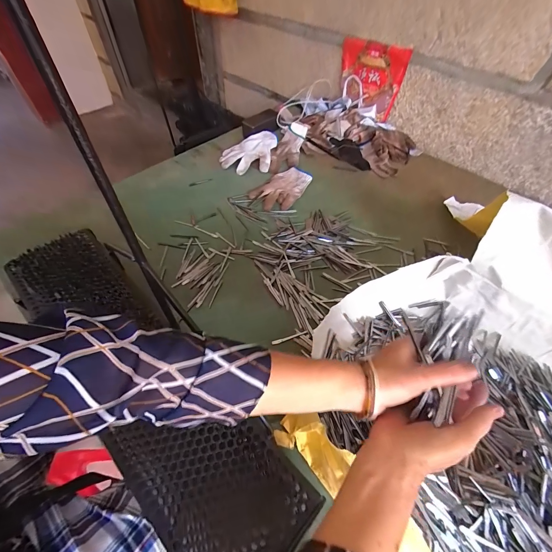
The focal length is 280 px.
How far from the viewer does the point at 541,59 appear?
2.016 ft

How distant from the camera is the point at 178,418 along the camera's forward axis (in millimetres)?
256

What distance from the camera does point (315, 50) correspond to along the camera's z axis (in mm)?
980

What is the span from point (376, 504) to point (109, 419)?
23.4cm

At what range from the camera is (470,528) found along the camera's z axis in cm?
33.4

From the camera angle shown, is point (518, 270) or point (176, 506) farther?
point (518, 270)

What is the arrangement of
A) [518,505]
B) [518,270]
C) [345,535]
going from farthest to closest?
[518,270]
[518,505]
[345,535]

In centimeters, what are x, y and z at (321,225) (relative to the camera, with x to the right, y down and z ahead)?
(11.1, -12.3, 67.2)

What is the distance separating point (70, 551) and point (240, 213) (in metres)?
0.638

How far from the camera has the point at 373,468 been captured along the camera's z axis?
258 millimetres

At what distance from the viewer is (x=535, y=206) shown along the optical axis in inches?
16.64

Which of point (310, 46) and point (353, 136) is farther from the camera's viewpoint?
point (310, 46)

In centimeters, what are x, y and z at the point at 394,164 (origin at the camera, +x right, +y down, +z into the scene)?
(35.1, -32.9, 82.3)

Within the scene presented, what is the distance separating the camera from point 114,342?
0.737ft

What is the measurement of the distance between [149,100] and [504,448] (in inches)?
94.36

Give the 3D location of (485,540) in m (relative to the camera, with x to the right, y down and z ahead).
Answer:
(0.250, 0.314, 0.332)

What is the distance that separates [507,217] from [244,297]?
0.459m

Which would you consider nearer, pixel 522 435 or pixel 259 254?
pixel 522 435

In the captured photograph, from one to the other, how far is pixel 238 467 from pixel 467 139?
97.5 centimetres

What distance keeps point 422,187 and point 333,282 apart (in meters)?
0.412

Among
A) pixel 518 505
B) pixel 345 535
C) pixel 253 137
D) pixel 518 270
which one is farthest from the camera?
pixel 253 137

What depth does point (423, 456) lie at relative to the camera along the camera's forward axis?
25.2 centimetres

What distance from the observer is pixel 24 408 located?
0.171 meters
